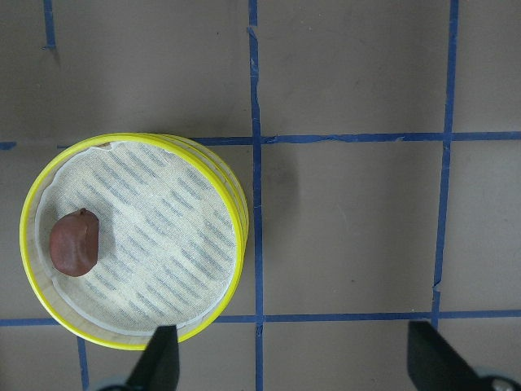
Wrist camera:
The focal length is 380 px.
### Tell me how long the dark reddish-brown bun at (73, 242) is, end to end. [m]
0.065

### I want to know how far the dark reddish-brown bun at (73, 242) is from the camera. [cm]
37.2

